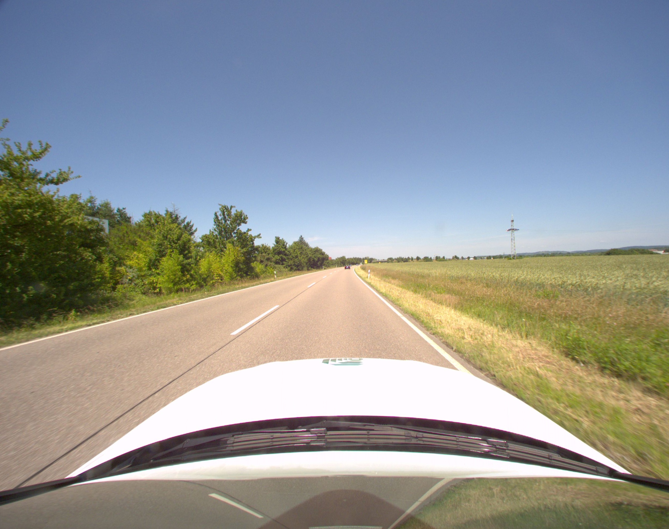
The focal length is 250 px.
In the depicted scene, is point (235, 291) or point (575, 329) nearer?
point (575, 329)

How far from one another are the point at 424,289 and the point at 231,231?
22.5 m

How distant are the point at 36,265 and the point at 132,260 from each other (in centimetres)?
1132

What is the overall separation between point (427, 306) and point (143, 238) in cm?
2108

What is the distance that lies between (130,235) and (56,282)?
11.6 metres

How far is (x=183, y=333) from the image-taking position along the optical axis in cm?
567

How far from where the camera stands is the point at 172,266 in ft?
51.2

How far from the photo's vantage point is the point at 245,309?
28.7ft

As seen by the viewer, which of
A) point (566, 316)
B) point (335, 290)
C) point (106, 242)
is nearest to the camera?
point (566, 316)

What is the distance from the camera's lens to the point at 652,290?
6426mm

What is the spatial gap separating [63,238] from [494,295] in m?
16.6

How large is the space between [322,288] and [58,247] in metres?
11.9

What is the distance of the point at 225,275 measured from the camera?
77.8ft

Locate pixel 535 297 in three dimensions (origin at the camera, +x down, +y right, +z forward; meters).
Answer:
(1.12, 6.48, 8.24)

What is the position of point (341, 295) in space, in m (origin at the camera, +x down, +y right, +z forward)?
(1.57, 0.13, 12.19)

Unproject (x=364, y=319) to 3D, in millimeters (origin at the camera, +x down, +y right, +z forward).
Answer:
(1527, 675, 6803)

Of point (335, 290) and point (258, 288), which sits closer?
point (335, 290)

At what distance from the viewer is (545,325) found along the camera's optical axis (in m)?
5.55

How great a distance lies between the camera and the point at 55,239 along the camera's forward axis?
10671mm

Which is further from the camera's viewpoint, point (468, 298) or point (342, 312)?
point (468, 298)

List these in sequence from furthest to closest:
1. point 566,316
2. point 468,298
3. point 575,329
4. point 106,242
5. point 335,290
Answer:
point 106,242 > point 335,290 > point 468,298 > point 566,316 > point 575,329

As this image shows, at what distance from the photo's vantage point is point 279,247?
4696 centimetres

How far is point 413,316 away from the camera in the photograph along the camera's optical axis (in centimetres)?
711
